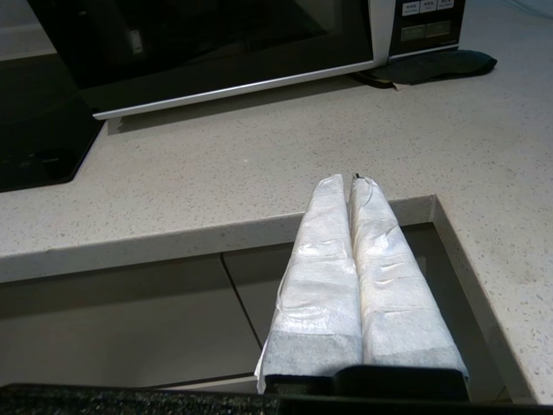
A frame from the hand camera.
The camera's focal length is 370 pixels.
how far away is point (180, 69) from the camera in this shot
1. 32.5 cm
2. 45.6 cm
2
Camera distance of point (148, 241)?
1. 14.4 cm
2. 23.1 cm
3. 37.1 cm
3
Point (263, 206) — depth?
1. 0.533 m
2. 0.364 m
2
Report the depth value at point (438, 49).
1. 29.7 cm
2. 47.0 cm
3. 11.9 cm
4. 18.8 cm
2
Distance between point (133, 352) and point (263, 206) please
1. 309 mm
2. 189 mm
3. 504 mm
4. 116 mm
1
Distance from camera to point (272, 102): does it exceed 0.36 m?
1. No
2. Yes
2
